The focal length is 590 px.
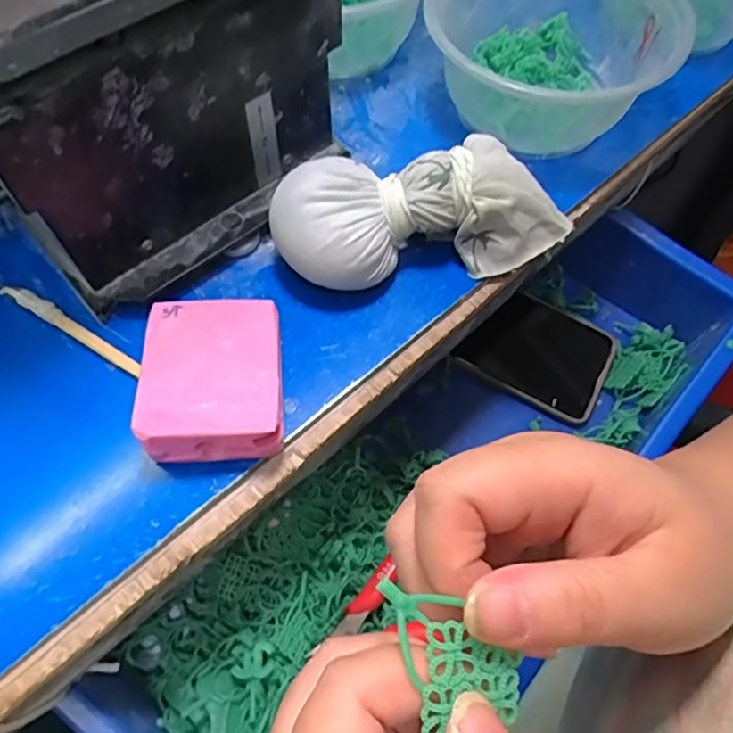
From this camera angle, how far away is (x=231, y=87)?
0.246 metres

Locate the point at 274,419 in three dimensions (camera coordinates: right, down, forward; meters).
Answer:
(-0.038, 0.022, 0.240)

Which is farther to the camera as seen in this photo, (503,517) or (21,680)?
(21,680)

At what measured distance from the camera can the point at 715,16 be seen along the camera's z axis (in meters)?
0.379

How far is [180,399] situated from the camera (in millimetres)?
240

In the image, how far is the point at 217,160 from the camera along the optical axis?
27.6 cm

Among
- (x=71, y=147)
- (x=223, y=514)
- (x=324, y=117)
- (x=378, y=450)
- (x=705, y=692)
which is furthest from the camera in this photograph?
(x=378, y=450)

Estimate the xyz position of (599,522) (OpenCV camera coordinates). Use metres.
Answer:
(0.060, 0.040, 0.151)

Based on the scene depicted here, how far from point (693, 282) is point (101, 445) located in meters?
0.369

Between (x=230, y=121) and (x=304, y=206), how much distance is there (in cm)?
5.1

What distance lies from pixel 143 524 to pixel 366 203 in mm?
170

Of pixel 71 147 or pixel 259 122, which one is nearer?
pixel 71 147

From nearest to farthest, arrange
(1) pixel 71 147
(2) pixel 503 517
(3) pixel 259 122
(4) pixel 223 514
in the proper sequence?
(2) pixel 503 517 → (1) pixel 71 147 → (4) pixel 223 514 → (3) pixel 259 122

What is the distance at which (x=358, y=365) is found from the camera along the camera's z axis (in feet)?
0.914

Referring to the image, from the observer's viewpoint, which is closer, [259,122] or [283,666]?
[259,122]

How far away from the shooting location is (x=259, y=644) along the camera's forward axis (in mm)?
330

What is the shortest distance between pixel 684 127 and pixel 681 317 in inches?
5.02

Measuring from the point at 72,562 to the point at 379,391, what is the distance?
0.148 meters

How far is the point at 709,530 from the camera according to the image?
154 millimetres

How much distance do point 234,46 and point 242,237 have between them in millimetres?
92

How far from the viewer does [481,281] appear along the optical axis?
0.301 meters

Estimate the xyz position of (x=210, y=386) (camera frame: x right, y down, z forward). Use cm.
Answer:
(-6.5, 0.8, 24.6)

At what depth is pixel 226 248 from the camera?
0.962 feet
